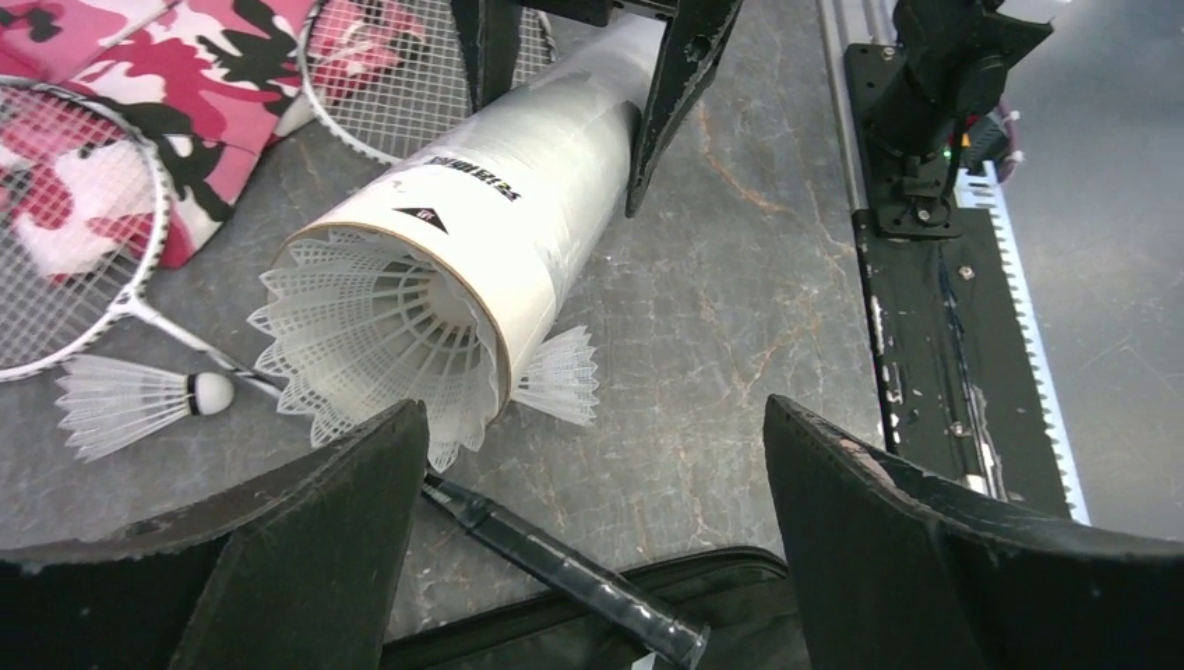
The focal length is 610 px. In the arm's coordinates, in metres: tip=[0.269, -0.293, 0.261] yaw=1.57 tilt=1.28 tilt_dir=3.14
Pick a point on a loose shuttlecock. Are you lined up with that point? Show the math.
Loose shuttlecock: at (131, 401)
Going straight down, the gripper lands at: (592, 521)
Error right in the image ≈ -0.268 m
Error up in the image ≈ 0.063 m
Image right, in the arm's axes = (cos(yaw), sin(yaw)) = (cos(1.57), sin(1.57)) = (0.001, 1.000)
Image up, in the arm's axes = (-sin(yaw), cos(yaw)) = (-1.000, 0.001)
Move = error right × image right + error up × image up = -0.268 × (0.001, 1.000) + 0.063 × (-1.000, 0.001) = (-0.063, -0.268) m
New position = tip + move = (0.269, -0.293) + (-0.063, -0.268) = (0.206, -0.561) m
Distance to move = √((-0.063)² + (-0.268)²) = 0.275 m
Lined up (within 0.02 m)? 0.275 ≥ 0.02, so no
